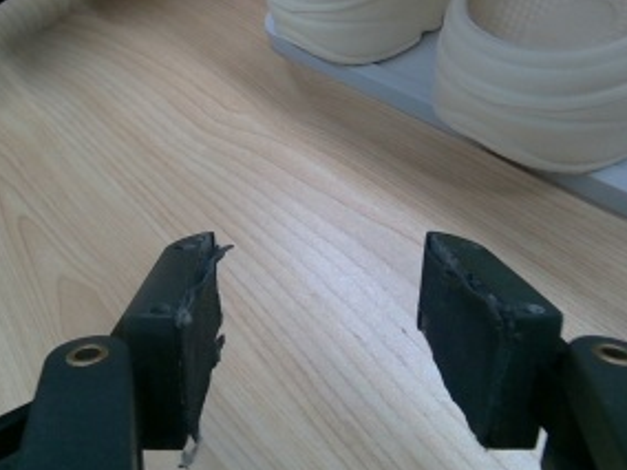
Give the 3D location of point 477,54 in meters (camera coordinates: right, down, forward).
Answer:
(0.055, -0.061, 0.167)

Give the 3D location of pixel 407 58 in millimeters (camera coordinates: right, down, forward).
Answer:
(47, -90, 249)

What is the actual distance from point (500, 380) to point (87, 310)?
7.80 inches

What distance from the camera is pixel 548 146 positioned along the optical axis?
17.5 cm

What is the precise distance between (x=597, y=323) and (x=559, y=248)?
31 mm

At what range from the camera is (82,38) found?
350mm

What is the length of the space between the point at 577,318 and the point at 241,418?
0.126 meters

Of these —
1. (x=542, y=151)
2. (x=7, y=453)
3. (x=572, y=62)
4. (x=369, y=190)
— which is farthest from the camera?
(x=369, y=190)

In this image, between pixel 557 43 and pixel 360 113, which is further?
pixel 360 113

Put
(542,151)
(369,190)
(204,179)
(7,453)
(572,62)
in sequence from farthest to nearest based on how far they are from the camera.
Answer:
(204,179) > (369,190) > (542,151) > (572,62) > (7,453)

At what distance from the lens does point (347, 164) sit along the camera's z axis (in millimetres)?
232

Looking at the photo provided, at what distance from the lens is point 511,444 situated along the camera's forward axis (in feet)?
0.258

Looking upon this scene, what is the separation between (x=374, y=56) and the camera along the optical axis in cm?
24.4

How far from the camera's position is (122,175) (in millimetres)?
263

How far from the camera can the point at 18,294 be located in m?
0.233

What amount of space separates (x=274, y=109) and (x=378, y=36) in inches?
2.57

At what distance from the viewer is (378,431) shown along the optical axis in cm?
16.7

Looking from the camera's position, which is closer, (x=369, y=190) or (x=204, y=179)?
(x=369, y=190)

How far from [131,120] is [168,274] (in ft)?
0.768

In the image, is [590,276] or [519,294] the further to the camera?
[590,276]

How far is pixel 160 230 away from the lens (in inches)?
9.29

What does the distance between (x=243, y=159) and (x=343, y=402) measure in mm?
133

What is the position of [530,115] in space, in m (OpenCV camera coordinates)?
(0.073, -0.040, 0.168)
